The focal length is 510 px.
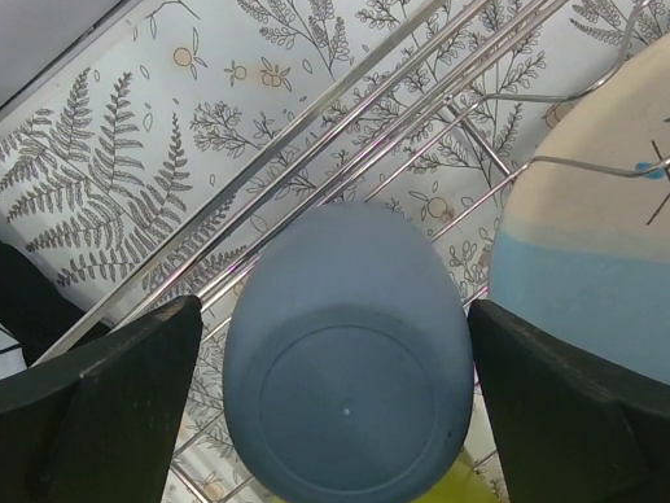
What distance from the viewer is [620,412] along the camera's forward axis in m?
0.071

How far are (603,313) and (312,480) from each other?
0.285 feet

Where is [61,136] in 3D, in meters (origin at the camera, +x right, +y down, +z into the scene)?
(-0.129, -0.054, 0.238)

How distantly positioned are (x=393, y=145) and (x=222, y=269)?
9.8 centimetres

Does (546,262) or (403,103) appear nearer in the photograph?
(546,262)

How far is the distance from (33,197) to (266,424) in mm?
199

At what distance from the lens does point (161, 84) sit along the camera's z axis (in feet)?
0.763

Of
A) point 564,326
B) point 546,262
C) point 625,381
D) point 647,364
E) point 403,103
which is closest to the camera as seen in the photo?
point 625,381

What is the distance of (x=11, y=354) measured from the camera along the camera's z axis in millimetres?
197

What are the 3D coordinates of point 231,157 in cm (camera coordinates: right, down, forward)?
(-4.8, -4.3, 23.4)

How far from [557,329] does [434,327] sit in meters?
0.054

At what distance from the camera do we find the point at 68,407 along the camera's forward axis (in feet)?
0.263

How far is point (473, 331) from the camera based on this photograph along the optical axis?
0.475 ft

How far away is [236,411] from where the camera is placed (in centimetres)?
10.7

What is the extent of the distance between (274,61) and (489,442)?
20.4 centimetres

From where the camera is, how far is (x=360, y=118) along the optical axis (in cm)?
22.9

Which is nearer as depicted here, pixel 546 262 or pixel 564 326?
pixel 564 326

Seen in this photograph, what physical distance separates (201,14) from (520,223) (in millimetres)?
166

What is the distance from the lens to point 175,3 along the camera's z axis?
0.749 ft

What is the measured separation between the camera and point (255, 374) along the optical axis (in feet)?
0.341

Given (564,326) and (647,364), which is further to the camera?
(564,326)

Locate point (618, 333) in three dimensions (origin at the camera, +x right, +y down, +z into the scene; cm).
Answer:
(7.1, 2.1, 12.6)

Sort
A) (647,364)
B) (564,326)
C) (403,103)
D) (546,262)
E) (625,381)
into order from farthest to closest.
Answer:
(403,103) → (546,262) → (564,326) → (647,364) → (625,381)
